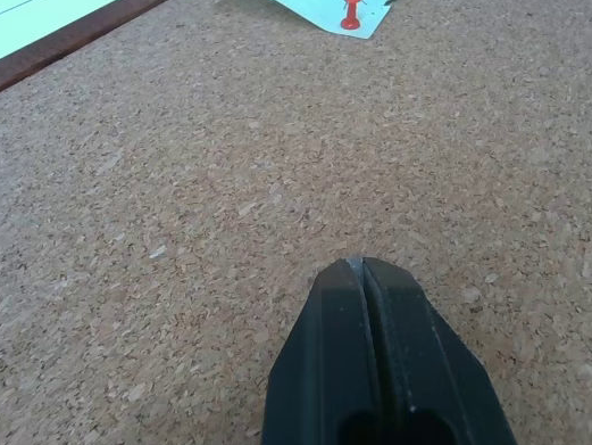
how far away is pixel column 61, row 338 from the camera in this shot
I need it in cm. It's 10.4 cm away.
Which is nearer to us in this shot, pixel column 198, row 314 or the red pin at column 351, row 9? Pretty sure it's pixel column 198, row 314.
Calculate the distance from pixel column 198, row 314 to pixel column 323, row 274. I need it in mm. approx 32 mm
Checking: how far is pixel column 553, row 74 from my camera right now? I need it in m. Maybe 0.149 m.
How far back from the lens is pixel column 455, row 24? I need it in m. Close to 0.176 m.
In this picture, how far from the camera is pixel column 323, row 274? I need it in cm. Close to 9.4 cm.
